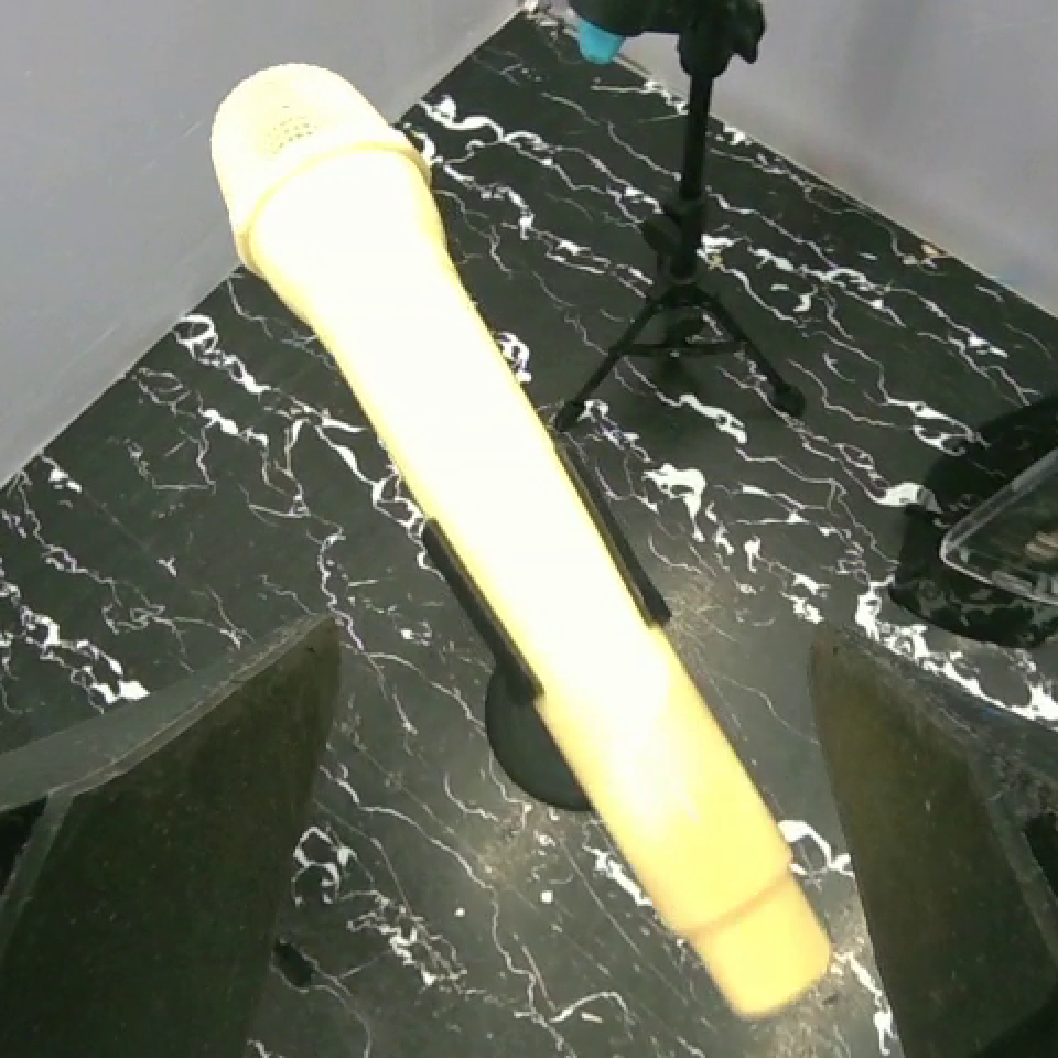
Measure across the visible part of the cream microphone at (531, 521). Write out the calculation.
Real span ~ 22.8 cm
Edge pixels: (249, 78), (821, 976)
Span in the image = sqrt((821 - 249)**2 + (976 - 78)**2) = 1065 px
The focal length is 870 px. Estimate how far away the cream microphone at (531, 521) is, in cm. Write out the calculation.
Depth = focal length * real span / span in the image = 870 * 22.8 / 1065 = 18.6 cm
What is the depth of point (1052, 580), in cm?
44.9
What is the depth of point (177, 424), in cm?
58.5
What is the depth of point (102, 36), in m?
0.461
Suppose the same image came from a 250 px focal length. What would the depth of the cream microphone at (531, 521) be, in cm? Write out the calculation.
Depth = focal length * real span / span in the image = 250 * 22.8 / 1065 = 5.4 cm
